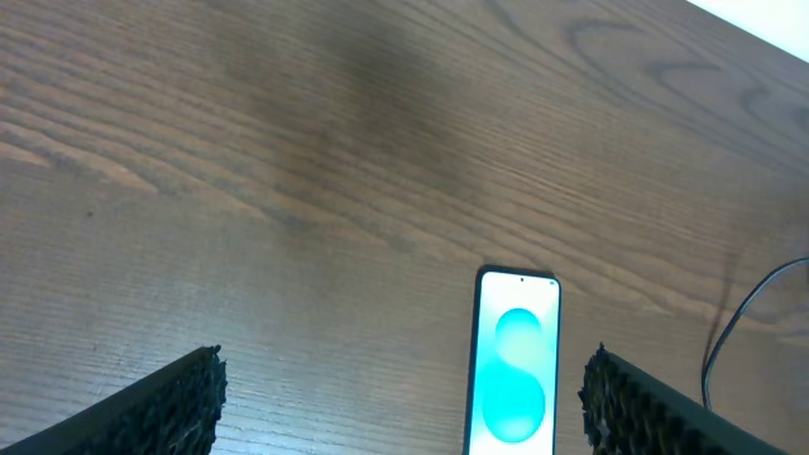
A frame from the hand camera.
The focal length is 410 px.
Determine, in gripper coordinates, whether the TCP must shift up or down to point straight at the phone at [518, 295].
The gripper should go down.
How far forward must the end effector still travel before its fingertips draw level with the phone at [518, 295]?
8.0 inches from the fingertips.
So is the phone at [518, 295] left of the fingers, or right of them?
I'm going with right.
